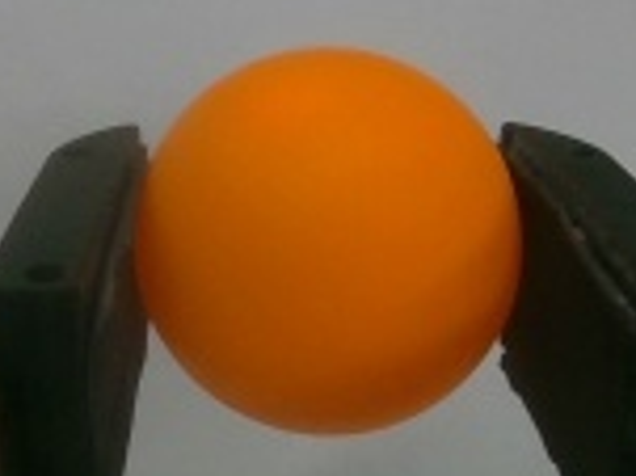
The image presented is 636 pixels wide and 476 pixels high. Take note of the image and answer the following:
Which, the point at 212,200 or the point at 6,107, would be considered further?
the point at 6,107

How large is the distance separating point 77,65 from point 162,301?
18.0cm

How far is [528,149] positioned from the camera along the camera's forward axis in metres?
0.084

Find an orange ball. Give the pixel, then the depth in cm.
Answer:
(322,233), 6.9 cm

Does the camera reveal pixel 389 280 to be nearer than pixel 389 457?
Yes

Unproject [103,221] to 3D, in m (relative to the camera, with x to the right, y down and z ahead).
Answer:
(-0.019, -0.002, 0.080)

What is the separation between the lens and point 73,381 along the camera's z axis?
7.2 cm

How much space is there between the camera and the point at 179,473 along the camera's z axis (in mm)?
203

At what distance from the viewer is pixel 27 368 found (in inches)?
2.82

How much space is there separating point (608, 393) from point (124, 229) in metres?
0.043

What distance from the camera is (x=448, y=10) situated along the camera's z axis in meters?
0.294

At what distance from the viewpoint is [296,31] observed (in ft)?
0.901

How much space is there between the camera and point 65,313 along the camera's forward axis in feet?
0.231

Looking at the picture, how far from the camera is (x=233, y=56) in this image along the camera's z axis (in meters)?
0.264

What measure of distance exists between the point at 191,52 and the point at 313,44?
0.038 meters

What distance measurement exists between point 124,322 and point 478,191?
1.35 inches

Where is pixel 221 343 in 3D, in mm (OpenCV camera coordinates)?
(-8, 9, 79)

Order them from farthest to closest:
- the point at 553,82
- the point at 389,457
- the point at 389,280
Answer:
the point at 553,82 → the point at 389,457 → the point at 389,280
